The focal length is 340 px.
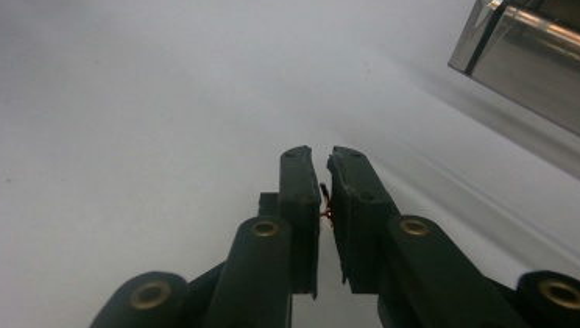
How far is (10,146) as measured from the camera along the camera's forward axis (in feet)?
0.529

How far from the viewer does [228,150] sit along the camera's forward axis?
0.484ft

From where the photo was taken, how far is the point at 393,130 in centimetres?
14.3

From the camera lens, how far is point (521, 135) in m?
0.136

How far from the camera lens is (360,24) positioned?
0.170 m

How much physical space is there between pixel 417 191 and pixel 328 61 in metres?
0.074

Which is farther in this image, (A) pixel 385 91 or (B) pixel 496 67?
(A) pixel 385 91

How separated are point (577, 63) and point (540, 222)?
0.063m

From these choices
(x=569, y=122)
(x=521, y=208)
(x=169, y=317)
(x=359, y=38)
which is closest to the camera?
(x=169, y=317)

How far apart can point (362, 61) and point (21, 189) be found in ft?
0.544

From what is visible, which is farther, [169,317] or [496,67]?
[496,67]

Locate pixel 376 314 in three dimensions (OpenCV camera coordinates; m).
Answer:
(0.029, 0.051, 0.115)

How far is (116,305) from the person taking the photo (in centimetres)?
5.4

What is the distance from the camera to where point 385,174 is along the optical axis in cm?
13.5

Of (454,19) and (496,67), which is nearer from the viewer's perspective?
(496,67)

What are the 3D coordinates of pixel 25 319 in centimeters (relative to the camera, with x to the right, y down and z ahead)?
(-9.8, 5.7, 12.6)

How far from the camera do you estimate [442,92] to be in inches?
5.85

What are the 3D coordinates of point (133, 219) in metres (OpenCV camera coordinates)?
(-0.064, 0.023, 0.139)

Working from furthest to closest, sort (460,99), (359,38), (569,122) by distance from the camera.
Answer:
(359,38), (460,99), (569,122)

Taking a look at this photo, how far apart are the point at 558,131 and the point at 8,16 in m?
0.298

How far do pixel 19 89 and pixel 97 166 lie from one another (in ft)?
0.240

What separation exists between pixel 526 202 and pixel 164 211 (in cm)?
13.9

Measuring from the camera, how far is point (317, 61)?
163mm
